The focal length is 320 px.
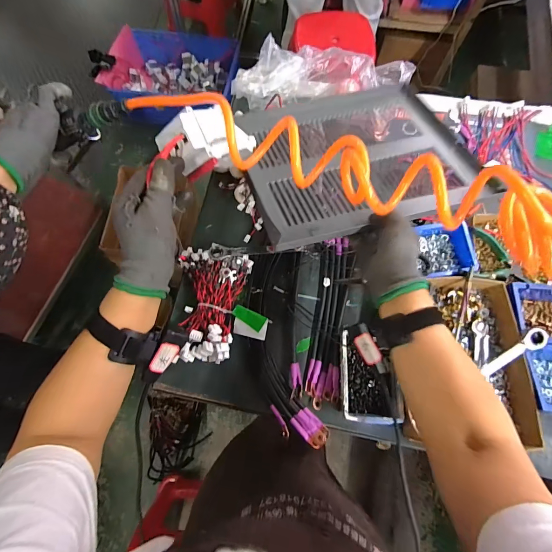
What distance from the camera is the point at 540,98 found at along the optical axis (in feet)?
2.945

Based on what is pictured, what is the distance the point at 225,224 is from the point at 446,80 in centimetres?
148.2

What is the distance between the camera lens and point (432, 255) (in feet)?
2.067

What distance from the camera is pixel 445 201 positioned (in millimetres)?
255

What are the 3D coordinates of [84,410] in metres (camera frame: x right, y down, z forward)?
(-0.186, 0.131, 0.297)

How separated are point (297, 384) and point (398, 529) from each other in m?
0.922

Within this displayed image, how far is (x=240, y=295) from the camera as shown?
611 millimetres

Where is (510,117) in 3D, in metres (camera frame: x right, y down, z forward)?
(0.516, -0.350, 0.744)

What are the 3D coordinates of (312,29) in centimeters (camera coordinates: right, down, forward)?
(12.3, -84.2, 111.2)

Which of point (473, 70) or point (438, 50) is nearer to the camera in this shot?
point (438, 50)

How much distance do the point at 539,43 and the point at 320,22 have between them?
642mm

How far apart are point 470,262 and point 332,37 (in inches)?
38.06

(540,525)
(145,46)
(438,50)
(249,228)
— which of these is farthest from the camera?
(145,46)

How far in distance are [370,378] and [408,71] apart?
61.9 cm

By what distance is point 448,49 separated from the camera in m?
1.456

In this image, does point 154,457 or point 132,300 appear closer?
point 132,300

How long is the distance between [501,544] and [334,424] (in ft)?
1.107

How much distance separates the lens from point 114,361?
12.54 inches

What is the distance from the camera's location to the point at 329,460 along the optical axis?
3.723 ft

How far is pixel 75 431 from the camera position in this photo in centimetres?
29.2

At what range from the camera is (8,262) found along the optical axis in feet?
1.056

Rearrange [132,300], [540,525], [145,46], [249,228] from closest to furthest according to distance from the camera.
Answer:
[540,525]
[132,300]
[249,228]
[145,46]

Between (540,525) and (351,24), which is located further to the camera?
(351,24)
